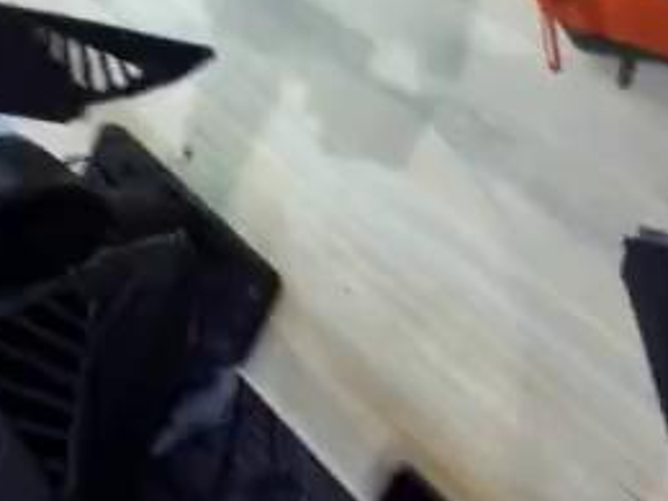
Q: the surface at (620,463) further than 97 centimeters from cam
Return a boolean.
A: False
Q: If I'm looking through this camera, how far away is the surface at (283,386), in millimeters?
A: About 572 millimeters from the camera.
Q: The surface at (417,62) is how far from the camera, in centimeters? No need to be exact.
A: It's roughly 51 centimeters from the lens.
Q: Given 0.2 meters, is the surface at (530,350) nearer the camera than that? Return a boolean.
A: False
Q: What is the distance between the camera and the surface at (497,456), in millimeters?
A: Close to 477 millimeters.
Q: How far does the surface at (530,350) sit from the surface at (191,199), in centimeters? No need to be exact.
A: Just about 26 centimeters.
